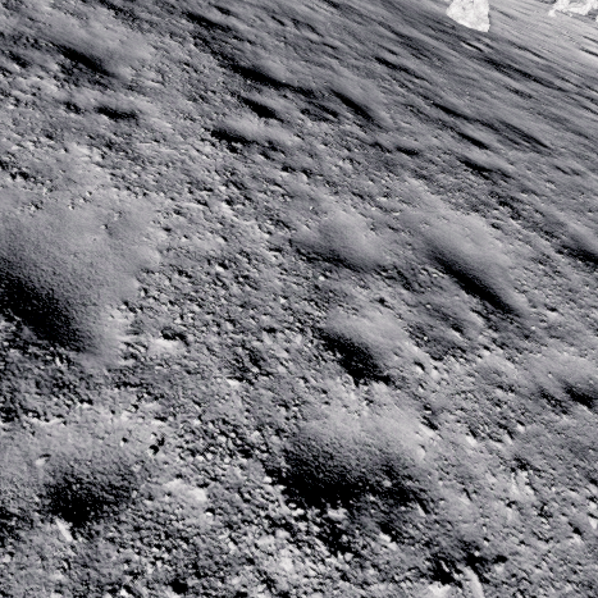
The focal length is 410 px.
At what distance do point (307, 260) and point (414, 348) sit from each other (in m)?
1.30

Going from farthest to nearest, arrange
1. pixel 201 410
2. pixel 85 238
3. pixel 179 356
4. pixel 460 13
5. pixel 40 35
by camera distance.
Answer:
1. pixel 460 13
2. pixel 40 35
3. pixel 85 238
4. pixel 179 356
5. pixel 201 410

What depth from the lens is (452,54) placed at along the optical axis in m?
11.0

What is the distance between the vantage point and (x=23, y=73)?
474 centimetres

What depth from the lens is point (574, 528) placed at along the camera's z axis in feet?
9.88

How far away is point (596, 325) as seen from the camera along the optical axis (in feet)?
15.2

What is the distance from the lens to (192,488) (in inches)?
101

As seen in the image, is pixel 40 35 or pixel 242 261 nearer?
pixel 242 261

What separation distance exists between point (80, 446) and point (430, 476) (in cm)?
227

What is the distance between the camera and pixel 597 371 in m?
4.13

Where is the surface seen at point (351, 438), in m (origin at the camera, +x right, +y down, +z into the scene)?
(0.38, 0.97, 3.00)

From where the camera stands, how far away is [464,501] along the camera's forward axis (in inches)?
115

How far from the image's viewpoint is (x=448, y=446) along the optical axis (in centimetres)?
316

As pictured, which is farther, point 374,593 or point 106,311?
point 106,311

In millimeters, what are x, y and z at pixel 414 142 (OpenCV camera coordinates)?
(1919, -2605, 6469)

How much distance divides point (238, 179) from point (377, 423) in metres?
2.96

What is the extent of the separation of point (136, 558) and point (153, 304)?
1639mm

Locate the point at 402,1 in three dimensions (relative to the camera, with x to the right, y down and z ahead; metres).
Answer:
(3.85, -11.05, 13.98)

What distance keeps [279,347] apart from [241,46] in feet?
20.7

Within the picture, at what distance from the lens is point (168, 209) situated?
396cm

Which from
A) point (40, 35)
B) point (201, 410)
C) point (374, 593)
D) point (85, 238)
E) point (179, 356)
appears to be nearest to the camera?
point (374, 593)

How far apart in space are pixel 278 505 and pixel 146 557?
0.74 metres

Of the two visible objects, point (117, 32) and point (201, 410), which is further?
point (117, 32)
